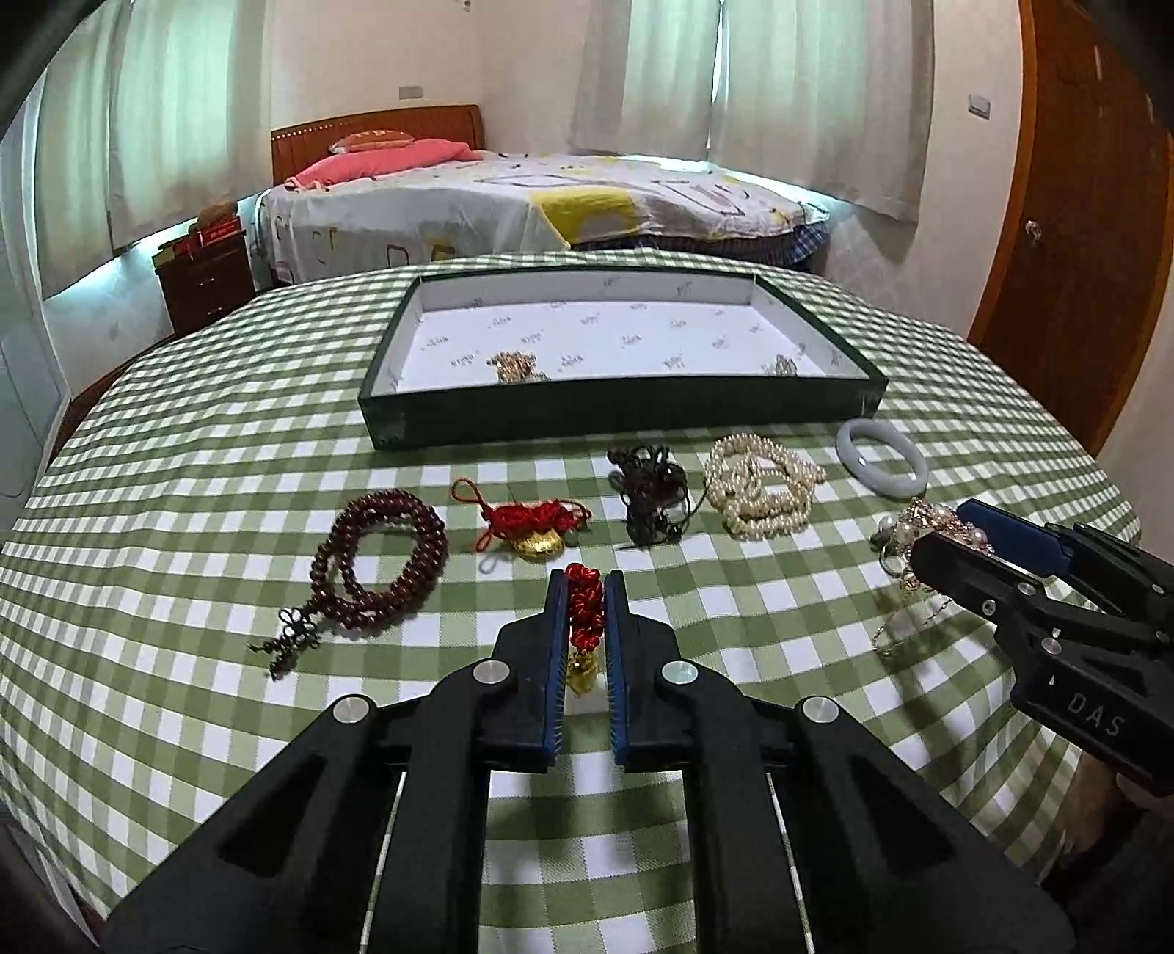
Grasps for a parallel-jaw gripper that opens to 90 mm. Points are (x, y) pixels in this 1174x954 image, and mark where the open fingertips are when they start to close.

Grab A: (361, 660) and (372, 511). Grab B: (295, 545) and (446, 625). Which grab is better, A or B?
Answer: B

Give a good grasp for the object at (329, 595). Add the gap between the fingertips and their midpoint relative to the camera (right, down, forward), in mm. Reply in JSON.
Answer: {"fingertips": [[299, 554], [439, 611]], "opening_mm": 76, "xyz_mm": [-93, 44, 165]}

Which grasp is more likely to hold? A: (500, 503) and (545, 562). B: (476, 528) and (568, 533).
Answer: A

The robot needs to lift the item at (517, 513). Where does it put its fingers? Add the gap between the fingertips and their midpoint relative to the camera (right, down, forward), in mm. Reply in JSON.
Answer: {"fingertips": [[511, 485], [551, 574]], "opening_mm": 54, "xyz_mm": [-25, 22, 190]}

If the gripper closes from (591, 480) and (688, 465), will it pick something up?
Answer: Yes

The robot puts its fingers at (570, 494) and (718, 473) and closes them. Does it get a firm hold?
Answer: Yes

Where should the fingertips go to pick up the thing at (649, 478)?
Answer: [[597, 504], [706, 487]]

